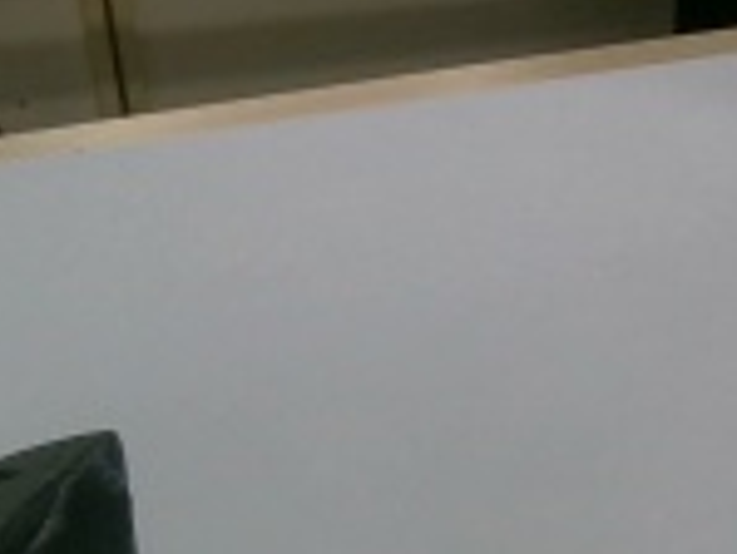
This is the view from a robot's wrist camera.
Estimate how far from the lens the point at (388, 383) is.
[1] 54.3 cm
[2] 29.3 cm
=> 2
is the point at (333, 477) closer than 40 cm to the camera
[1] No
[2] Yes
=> 2
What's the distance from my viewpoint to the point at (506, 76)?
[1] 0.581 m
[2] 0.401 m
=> 1
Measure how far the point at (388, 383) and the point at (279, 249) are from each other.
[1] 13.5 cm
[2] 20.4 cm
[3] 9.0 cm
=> 3
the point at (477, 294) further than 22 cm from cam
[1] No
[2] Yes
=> 2
